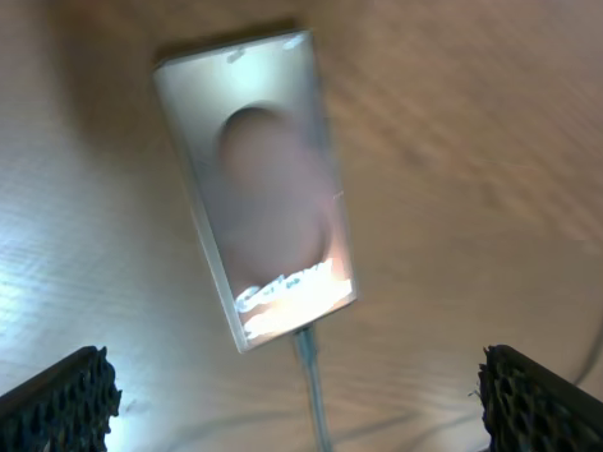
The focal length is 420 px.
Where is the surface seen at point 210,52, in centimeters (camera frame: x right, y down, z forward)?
(-4.1, -7.8, 18.7)

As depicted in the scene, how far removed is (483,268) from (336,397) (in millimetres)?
152

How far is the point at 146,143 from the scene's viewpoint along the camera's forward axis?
193 millimetres

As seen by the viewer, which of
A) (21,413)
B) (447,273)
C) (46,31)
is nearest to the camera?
(21,413)

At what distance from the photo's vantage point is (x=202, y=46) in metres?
0.19

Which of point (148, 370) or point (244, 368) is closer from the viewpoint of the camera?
point (148, 370)

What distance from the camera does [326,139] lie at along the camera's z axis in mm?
224

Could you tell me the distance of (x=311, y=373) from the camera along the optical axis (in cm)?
27.7

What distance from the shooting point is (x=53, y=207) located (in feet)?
0.60

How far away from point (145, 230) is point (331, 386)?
17.0 cm

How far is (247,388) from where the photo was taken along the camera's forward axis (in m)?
0.26

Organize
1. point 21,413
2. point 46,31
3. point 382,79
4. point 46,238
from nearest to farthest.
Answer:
point 21,413 → point 46,31 → point 46,238 → point 382,79

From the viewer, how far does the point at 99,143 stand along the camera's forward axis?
18.4 centimetres

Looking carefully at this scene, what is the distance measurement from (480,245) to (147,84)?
0.26 metres

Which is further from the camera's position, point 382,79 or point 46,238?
point 382,79

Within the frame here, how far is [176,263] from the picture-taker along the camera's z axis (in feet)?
0.71

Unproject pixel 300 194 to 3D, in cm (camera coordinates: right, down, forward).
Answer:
(0.0, -1.7, 22.7)

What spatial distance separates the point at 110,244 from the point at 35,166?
1.85 inches

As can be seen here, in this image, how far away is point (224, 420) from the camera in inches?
10.10

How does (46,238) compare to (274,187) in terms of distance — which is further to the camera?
(274,187)

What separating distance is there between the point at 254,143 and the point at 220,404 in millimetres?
159

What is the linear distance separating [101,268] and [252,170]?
0.288 ft

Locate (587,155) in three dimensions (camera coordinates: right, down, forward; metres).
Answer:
(0.241, -0.060, 0.351)
